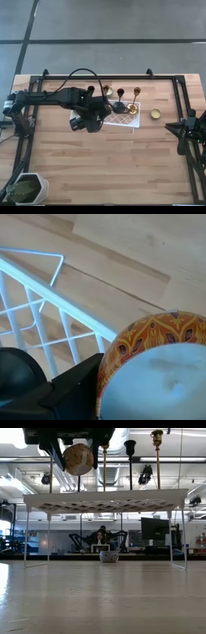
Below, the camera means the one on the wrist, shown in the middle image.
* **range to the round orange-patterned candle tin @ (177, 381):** 80 millimetres
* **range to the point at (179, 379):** 80 millimetres
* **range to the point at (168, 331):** 73 millimetres
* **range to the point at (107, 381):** 78 millimetres
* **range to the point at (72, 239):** 338 millimetres
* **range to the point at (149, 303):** 303 millimetres
